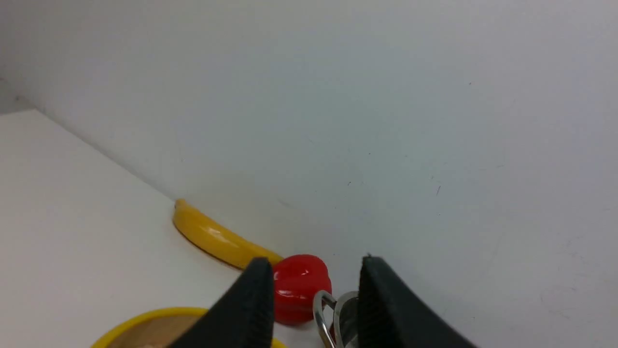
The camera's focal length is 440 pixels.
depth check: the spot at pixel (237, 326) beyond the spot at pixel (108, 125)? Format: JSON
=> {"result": false}
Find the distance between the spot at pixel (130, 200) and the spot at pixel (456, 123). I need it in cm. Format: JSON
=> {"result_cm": 39.2}
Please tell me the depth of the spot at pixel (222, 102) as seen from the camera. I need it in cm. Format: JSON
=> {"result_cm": 52.7}
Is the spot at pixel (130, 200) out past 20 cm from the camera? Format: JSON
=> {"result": true}
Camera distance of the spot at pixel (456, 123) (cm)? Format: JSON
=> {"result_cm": 53.4}
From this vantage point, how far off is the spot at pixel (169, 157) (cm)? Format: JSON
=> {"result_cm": 54.1}
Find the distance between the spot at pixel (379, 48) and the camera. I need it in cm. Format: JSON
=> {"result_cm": 51.0}
